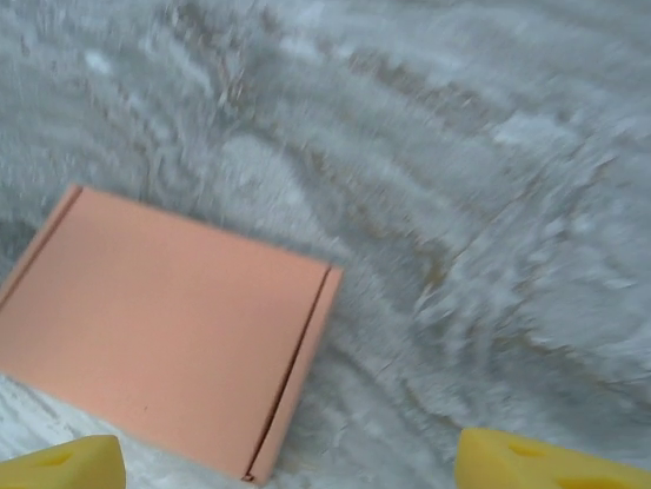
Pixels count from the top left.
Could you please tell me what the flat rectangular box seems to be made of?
Cardboard, it seems.
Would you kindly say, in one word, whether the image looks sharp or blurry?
Blurry
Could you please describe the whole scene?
A flat, pinkish-brown box lies at an angle on the left side of a grey, marble-patterned surface. The tips of two yellow gripper fingers show in the bottom corners. The rest of the surface is empty.
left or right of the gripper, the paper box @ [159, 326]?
left
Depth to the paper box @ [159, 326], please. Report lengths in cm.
21.0
